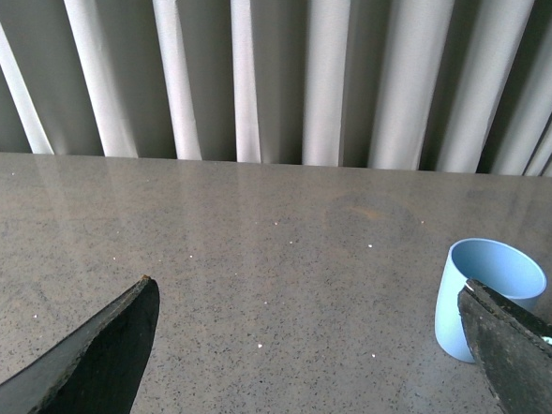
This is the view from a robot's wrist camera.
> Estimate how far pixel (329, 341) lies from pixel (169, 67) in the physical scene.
20.3 in
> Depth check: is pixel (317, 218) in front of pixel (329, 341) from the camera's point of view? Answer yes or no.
no
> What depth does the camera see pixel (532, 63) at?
24.6 in
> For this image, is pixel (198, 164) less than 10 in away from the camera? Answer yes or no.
no
